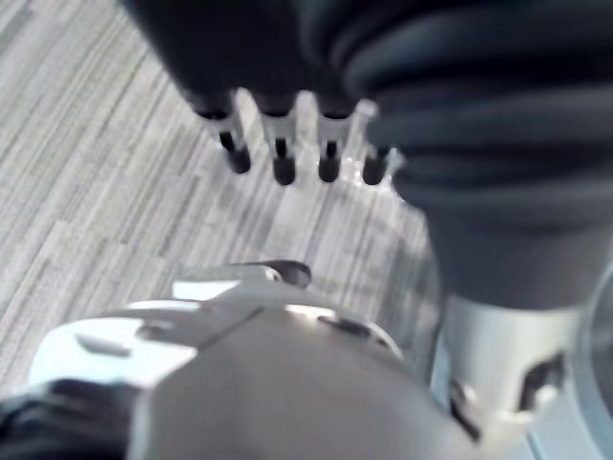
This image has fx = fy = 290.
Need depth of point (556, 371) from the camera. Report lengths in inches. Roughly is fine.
3 in.
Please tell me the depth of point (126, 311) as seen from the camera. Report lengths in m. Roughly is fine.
0.11 m.
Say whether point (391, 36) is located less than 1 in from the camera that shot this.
No.
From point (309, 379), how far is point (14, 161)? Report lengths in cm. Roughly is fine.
73 cm.
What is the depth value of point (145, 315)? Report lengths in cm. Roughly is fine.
11 cm.
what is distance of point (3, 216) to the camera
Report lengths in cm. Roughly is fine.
51 cm.
